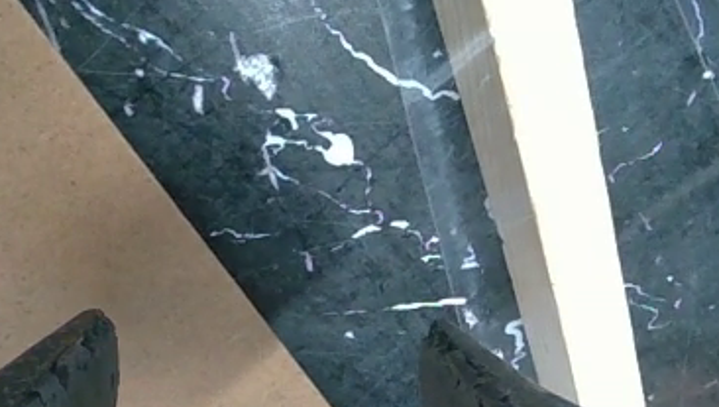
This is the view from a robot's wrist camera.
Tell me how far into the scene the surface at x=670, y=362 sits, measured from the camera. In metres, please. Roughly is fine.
0.22 metres
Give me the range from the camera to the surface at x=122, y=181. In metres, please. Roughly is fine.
0.14 metres
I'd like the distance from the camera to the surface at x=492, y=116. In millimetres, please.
148 millimetres
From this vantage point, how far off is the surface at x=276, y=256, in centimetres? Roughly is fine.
16 centimetres
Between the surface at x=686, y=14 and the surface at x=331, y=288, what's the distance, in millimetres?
87 millimetres
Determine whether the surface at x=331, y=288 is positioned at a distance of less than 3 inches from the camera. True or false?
False
